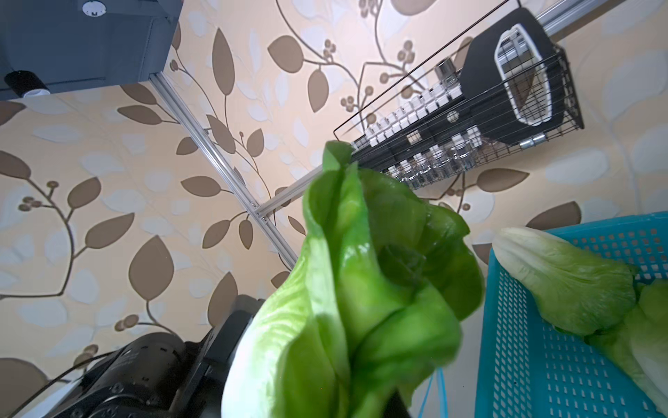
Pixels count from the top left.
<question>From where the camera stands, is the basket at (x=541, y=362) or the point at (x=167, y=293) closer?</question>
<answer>the basket at (x=541, y=362)</answer>
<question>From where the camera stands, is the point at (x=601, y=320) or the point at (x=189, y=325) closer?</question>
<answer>the point at (x=601, y=320)</answer>
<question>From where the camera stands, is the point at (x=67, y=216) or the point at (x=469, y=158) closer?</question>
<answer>the point at (x=469, y=158)</answer>
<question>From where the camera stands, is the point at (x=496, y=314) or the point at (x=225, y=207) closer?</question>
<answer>the point at (x=496, y=314)</answer>
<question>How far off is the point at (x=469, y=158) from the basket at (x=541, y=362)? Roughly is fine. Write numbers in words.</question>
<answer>thirty-three centimetres</answer>
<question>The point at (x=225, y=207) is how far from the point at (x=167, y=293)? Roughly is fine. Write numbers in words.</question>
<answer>thirty centimetres</answer>
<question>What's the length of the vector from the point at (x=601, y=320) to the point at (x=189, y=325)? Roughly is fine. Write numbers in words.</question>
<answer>eighty-eight centimetres</answer>
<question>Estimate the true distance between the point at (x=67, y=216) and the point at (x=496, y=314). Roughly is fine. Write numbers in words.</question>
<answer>ninety-five centimetres</answer>
